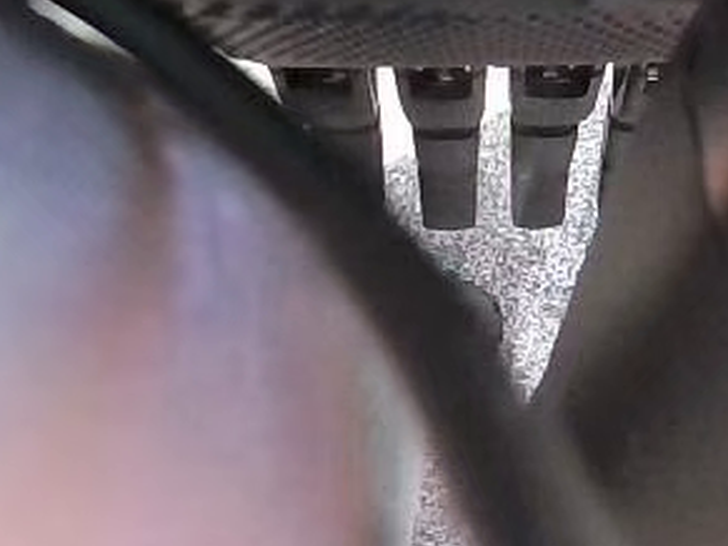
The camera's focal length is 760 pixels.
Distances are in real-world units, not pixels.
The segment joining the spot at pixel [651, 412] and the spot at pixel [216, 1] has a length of 61 millimetres.
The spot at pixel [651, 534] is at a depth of 82 millimetres.
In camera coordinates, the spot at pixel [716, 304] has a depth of 66 millimetres.
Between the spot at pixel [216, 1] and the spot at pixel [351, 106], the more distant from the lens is the spot at pixel [351, 106].
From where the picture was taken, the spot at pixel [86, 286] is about 69 millimetres away.
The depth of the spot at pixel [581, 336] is 88 millimetres.
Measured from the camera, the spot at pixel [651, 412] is 77 millimetres away.
